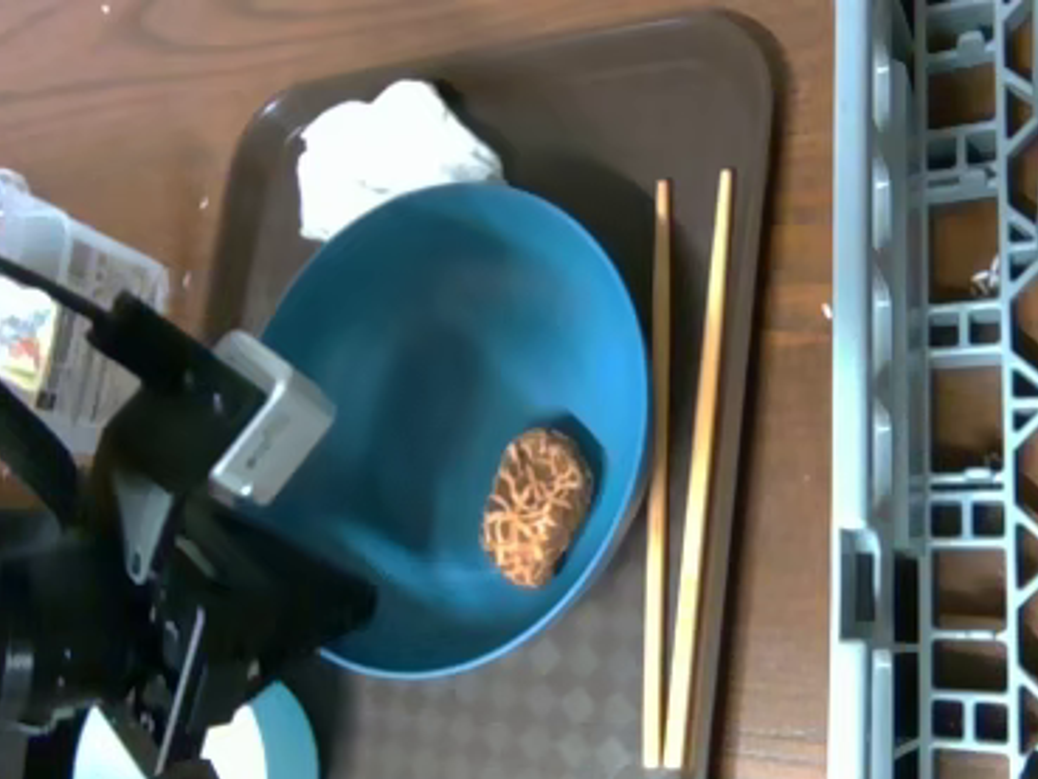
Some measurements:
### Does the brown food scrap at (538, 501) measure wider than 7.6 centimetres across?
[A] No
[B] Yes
A

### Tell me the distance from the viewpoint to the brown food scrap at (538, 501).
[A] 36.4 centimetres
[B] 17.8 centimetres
A

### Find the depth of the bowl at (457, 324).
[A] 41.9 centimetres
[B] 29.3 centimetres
A

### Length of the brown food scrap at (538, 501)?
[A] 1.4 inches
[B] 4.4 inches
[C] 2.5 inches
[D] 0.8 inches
C

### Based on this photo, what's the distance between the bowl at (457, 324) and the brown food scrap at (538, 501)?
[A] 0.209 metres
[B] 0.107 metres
B

